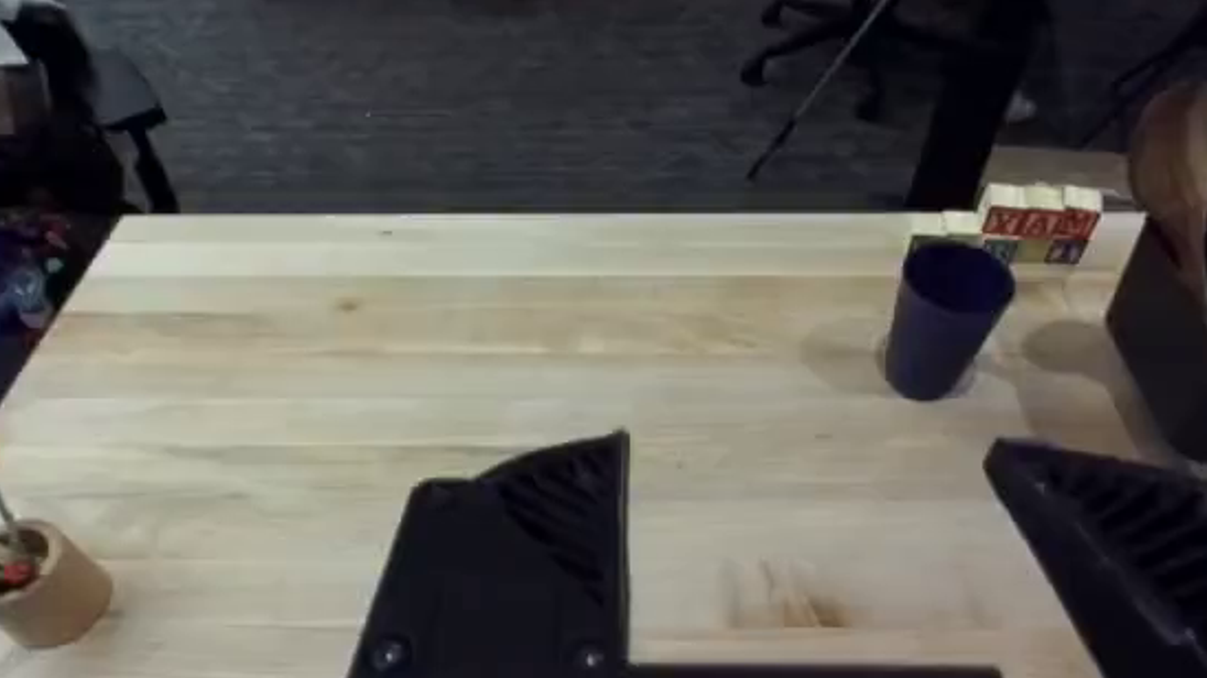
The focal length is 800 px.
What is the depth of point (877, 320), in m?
0.631
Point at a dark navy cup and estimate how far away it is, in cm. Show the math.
Position in the image: (959, 285)
Edge pixels: (891, 384), (978, 249)
Span in pixels = sqrt((978 - 891)**2 + (384 - 249)**2) = 161 px
True span ~ 11.3 cm
Distance = focal length * true span / span in pixels = 800 * 11.3 / 161 = 56.1 cm
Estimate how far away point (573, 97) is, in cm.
224.4
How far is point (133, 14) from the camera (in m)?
2.580
